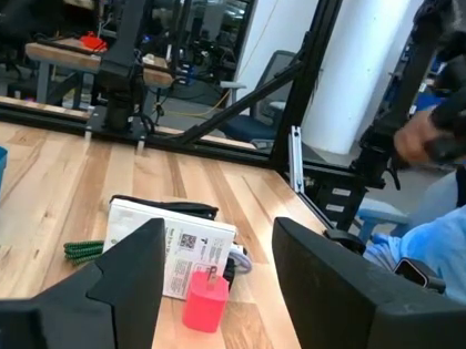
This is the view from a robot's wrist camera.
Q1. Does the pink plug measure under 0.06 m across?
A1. Yep

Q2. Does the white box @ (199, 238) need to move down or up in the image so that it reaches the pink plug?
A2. Down

